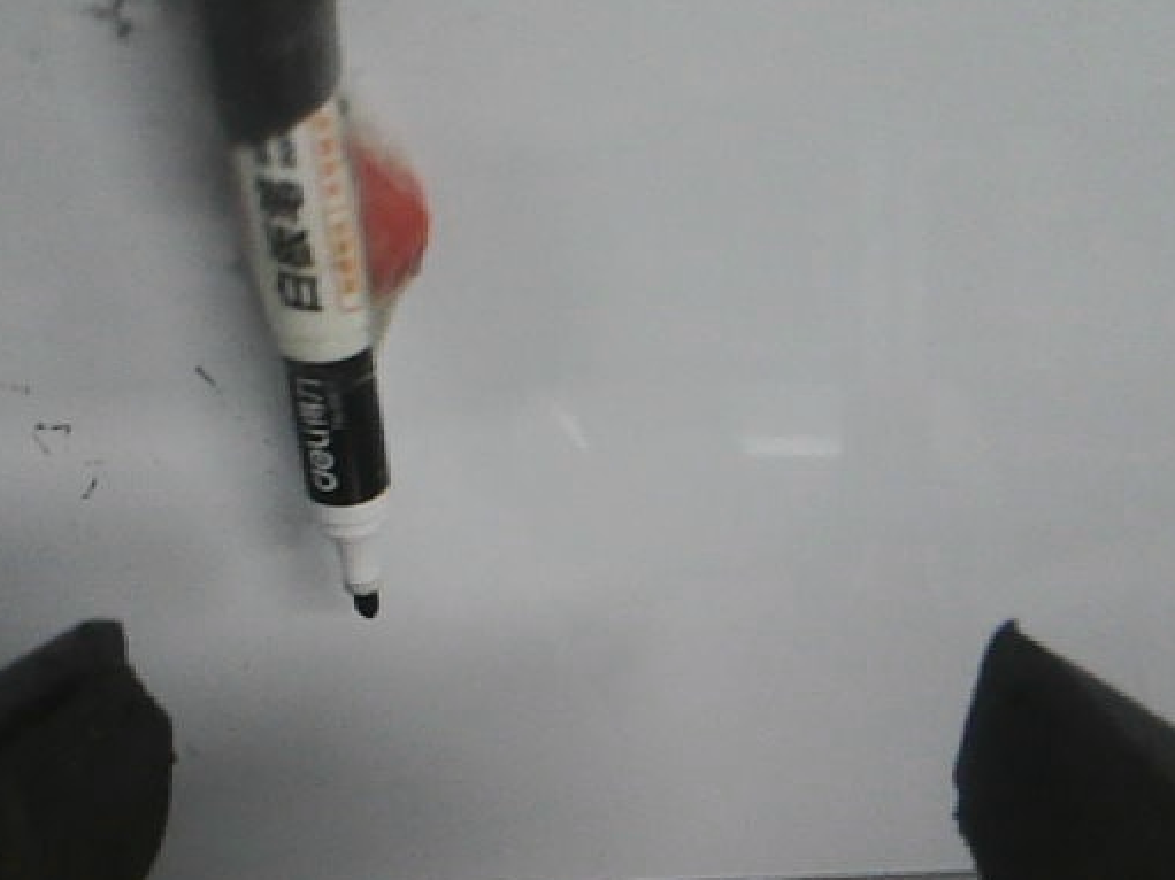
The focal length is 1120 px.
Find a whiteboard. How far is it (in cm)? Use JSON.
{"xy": [851, 325], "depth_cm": 21.7}
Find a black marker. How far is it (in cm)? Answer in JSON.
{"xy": [267, 3], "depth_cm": 15.1}
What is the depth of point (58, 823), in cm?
7.7
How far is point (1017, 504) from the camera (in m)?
0.247
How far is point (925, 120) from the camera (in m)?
0.197
